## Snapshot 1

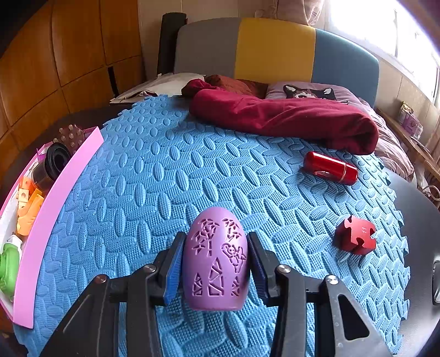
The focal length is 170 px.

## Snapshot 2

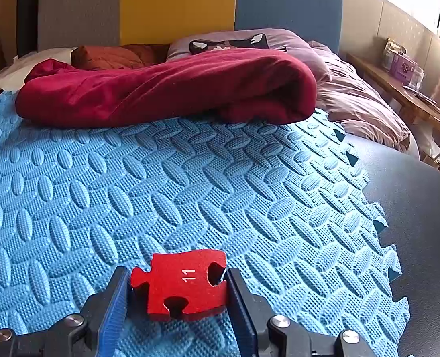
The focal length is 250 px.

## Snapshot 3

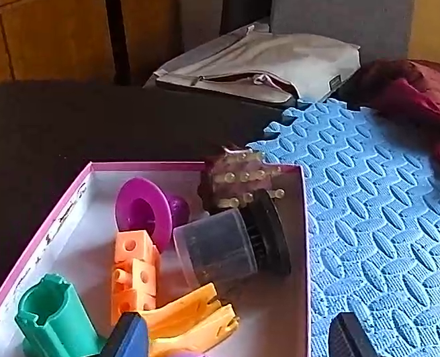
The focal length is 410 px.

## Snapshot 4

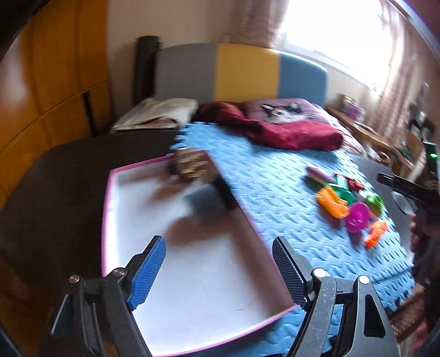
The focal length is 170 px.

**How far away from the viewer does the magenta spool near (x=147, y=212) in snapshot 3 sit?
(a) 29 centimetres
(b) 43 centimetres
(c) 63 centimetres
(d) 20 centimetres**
a

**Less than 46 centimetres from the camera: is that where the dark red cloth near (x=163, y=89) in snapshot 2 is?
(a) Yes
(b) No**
a

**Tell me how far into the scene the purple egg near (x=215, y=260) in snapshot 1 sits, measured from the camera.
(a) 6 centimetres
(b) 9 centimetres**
b

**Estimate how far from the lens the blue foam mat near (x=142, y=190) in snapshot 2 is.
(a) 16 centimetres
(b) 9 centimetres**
a

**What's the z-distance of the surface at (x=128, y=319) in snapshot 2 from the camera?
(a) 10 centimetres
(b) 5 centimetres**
a

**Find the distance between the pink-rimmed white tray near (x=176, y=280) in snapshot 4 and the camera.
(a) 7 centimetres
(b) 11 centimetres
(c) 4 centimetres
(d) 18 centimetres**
d

